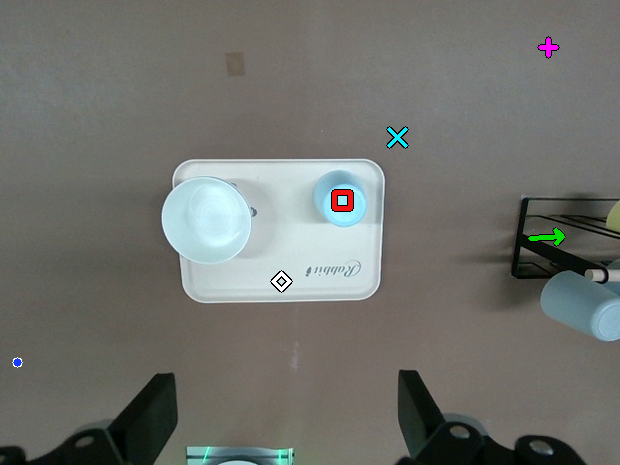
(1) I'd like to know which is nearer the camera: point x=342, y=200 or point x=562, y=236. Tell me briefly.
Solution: Between point x=562, y=236 and point x=342, y=200, the nearer to the camera turns out to be point x=342, y=200.
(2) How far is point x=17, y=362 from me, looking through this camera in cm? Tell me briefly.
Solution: From the lens, point x=17, y=362 is about 60.7 centimetres away.
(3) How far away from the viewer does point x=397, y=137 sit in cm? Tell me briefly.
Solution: The distance between the lens and point x=397, y=137 is 54.3 centimetres.
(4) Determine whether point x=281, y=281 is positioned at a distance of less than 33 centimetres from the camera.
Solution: No
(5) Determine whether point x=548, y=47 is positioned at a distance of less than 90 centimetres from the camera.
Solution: Yes
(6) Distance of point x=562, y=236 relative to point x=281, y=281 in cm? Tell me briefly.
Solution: The real-world distance between point x=281, y=281 and point x=562, y=236 is approximately 45.1 centimetres.
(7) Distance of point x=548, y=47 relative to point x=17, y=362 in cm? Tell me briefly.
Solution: Point x=17, y=362 and point x=548, y=47 are 94.0 centimetres apart.
